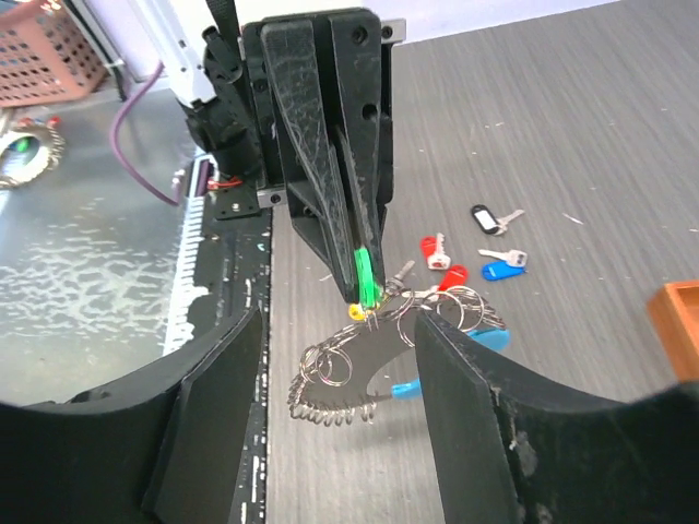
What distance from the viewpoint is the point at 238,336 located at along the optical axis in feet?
0.39

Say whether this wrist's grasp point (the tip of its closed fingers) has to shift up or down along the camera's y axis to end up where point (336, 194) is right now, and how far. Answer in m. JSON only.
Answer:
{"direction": "up", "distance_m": 0.049}

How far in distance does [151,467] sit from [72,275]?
0.64 m

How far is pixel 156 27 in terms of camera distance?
17.43 inches

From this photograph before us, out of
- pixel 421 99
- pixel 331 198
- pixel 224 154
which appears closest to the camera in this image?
pixel 331 198

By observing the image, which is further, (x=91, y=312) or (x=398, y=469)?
(x=91, y=312)

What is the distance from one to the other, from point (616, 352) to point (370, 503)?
0.28 meters

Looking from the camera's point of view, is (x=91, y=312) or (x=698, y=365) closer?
(x=698, y=365)

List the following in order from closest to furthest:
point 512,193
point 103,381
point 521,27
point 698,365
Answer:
point 698,365, point 103,381, point 512,193, point 521,27

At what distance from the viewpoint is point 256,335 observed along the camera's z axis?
0.460 ft

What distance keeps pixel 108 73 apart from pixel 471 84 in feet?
2.33

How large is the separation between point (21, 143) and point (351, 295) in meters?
0.87

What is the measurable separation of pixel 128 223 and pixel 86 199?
4.26 inches

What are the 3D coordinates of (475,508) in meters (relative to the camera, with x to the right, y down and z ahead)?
(0.026, 0.048, 0.084)

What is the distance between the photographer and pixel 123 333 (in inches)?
20.84

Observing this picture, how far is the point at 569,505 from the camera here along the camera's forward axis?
5.5 centimetres

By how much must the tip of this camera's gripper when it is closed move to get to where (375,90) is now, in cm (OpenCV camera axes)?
(1.6, -9.7, 4.1)

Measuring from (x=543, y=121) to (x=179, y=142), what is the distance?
0.56 metres

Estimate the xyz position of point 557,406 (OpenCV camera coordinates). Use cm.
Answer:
(3.2, 2.1, 6.4)

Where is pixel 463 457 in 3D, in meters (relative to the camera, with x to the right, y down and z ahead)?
(0.025, 0.040, 0.090)

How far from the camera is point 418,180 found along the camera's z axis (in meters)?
0.58

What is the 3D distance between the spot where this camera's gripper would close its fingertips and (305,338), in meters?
0.35

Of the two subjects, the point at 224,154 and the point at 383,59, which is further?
the point at 224,154

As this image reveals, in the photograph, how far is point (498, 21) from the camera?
747 mm

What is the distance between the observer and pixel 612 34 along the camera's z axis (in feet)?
2.21

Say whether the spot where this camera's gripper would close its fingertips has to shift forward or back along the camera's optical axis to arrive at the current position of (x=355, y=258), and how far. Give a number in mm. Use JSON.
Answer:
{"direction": "forward", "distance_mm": 34}

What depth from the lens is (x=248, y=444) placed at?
1.430 ft
